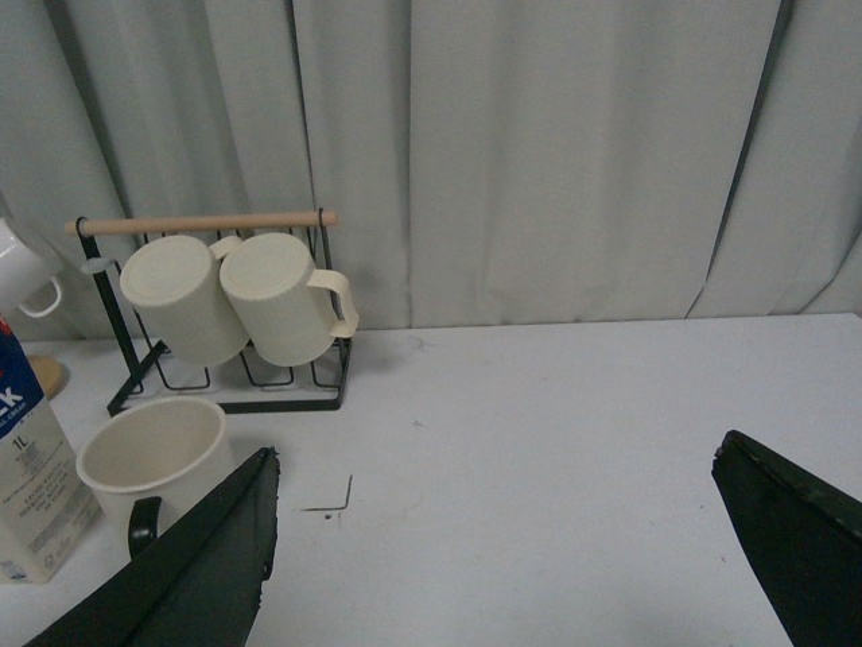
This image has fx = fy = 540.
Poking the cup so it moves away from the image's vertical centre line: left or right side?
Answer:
right
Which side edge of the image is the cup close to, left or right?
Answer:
left
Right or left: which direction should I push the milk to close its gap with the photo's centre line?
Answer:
right
